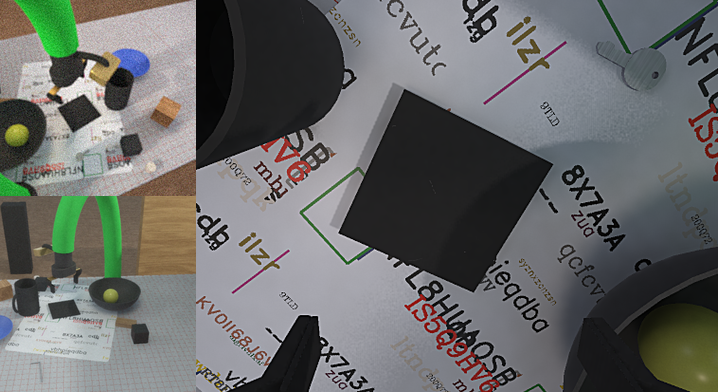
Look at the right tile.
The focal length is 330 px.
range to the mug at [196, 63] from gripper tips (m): 0.184
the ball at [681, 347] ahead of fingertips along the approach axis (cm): 5.5
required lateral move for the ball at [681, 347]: right
